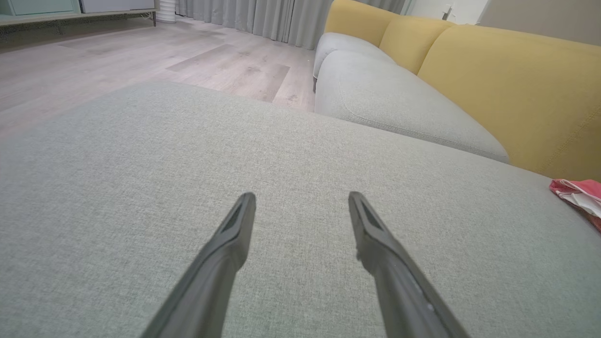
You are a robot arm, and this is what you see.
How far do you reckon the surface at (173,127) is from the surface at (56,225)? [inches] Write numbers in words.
seven inches
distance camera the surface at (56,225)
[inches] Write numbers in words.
seven inches
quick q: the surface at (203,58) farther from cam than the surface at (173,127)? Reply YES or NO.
YES
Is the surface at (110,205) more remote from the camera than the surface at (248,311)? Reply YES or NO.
YES
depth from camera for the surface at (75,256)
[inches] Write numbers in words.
six inches
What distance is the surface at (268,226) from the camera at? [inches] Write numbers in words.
eight inches
